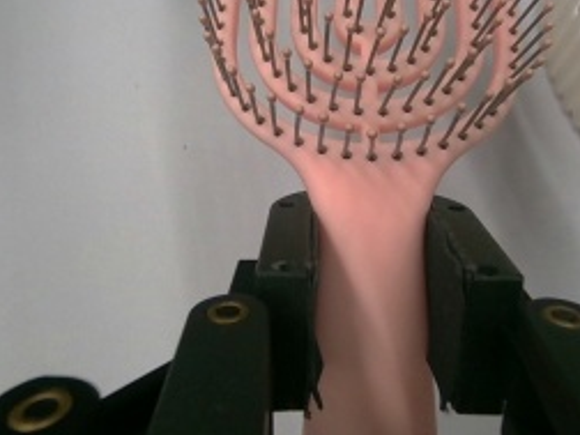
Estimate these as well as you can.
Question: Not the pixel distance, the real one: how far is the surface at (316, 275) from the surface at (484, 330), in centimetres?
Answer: Just about 2.6 cm.

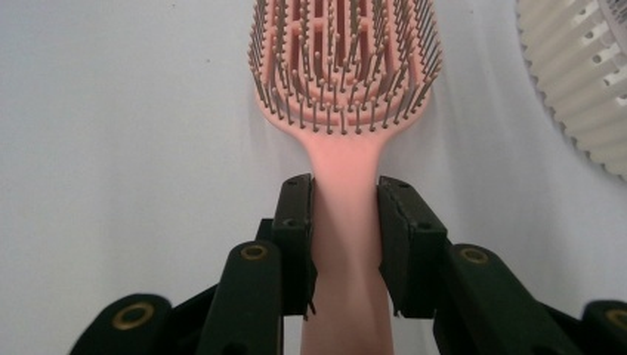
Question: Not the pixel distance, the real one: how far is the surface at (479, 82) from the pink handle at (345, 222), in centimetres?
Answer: Just about 10.4 cm.

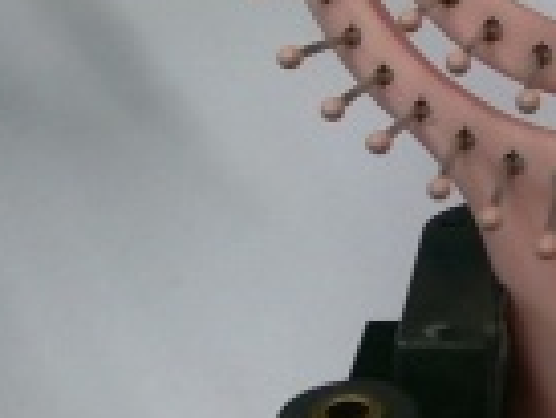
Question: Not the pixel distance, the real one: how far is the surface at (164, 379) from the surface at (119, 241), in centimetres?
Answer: Just about 5.4 cm.

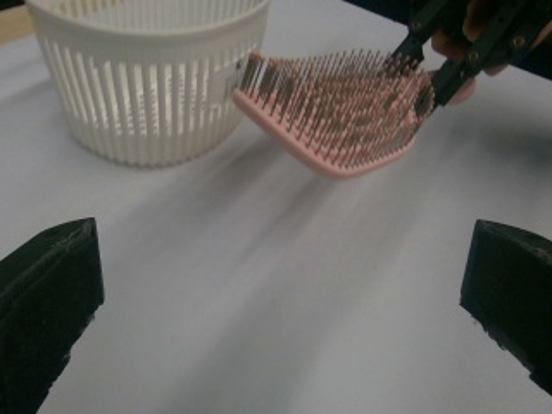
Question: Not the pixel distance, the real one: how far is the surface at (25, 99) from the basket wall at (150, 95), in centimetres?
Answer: Just about 14.7 cm.

